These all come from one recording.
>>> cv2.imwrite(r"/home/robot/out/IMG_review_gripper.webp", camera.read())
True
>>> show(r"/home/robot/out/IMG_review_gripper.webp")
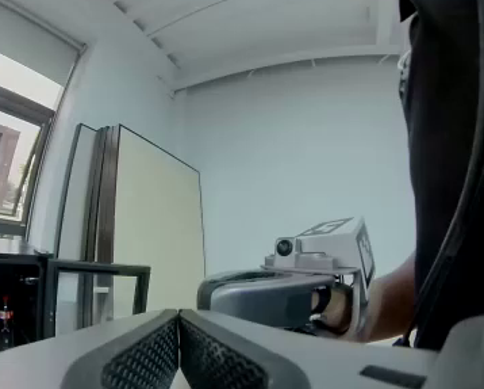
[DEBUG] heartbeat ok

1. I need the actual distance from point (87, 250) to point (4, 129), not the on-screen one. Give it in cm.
105.5
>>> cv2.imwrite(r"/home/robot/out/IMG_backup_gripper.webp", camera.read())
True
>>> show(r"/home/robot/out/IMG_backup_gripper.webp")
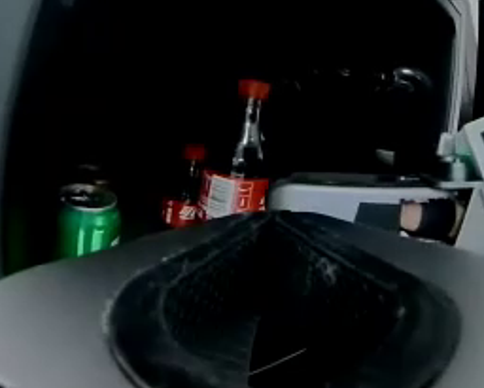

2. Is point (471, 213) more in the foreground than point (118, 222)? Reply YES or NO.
YES
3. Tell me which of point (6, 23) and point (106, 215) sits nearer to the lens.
point (6, 23)
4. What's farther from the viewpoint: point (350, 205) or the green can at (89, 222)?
green can at (89, 222)
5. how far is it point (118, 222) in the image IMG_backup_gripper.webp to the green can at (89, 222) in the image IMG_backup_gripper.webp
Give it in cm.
2.9
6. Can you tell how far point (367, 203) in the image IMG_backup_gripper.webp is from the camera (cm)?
15.6
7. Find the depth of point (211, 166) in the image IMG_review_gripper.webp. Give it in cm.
172.0
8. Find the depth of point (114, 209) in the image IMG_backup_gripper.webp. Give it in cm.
24.2
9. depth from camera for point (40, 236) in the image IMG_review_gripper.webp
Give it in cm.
74.3
